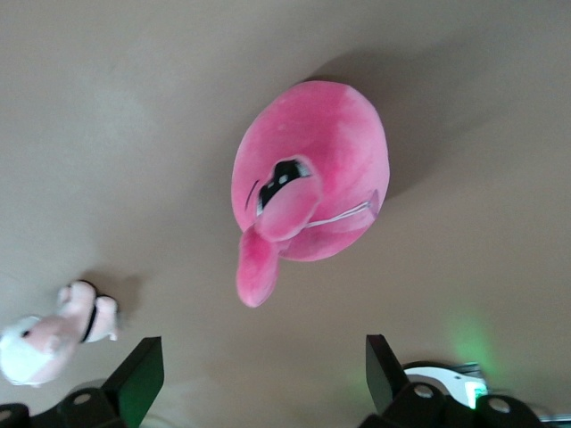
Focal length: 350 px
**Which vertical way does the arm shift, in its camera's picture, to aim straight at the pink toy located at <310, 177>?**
For pointing at the pink toy located at <310, 177>, the required shift in the wrist image is up.

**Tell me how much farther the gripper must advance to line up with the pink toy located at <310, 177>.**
The forward offset of the pink toy located at <310, 177> from the gripper's fingertips along the gripper's pointing direction is 0.079 meters.

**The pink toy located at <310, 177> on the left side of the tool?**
No

